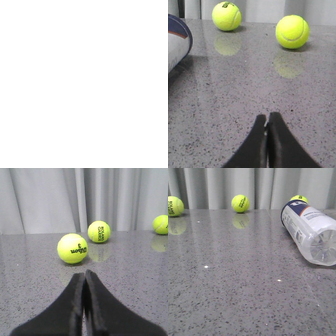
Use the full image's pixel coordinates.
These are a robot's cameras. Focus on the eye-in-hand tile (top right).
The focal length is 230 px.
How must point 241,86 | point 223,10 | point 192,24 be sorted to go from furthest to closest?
point 192,24 → point 223,10 → point 241,86

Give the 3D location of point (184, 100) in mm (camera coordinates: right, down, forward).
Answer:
(-82, 20, 293)

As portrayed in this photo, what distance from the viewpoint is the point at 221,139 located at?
0.234m

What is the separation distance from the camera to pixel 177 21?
35.7 cm

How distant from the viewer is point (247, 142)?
8.7 cm

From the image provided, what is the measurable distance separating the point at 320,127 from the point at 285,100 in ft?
0.199

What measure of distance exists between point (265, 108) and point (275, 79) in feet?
0.249

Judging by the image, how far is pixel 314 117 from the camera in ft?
0.866

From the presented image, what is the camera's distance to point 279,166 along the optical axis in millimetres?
72

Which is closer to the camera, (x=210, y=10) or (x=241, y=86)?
(x=241, y=86)

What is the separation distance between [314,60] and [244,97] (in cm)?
17.5

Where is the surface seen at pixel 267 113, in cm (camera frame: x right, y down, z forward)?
(1.8, 3.4, 27.1)

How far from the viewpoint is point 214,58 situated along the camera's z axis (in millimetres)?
411

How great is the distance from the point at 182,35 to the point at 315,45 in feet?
0.897

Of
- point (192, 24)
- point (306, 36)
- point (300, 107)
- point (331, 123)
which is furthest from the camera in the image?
point (192, 24)

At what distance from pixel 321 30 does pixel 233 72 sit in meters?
0.329

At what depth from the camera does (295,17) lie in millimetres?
432

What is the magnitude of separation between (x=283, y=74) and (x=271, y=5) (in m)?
0.335

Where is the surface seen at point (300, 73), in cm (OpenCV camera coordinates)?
(7.8, -1.6, 36.2)

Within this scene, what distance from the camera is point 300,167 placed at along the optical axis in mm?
70

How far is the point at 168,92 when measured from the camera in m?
0.309

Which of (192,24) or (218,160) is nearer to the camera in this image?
(218,160)

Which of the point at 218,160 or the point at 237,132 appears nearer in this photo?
the point at 218,160
